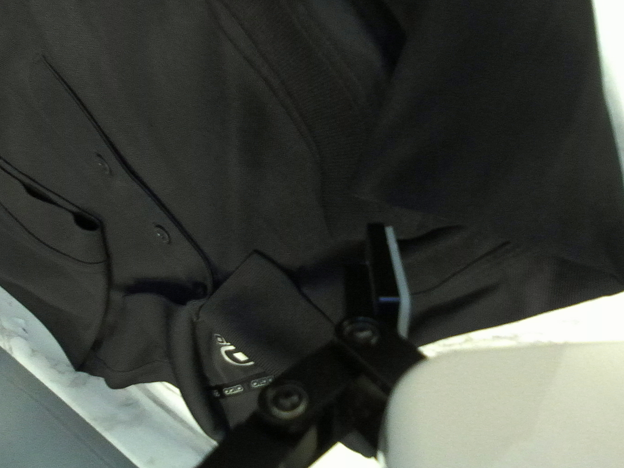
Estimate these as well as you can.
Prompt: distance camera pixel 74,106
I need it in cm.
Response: Approx. 24.7 cm.

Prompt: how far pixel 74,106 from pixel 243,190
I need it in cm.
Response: Approx. 10.1 cm.

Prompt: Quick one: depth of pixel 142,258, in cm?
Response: Approx. 30.3 cm.

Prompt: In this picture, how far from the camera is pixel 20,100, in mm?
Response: Approx. 264 mm.

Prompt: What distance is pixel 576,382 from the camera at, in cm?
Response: Approx. 6.9 cm.

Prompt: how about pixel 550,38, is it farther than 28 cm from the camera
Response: No.

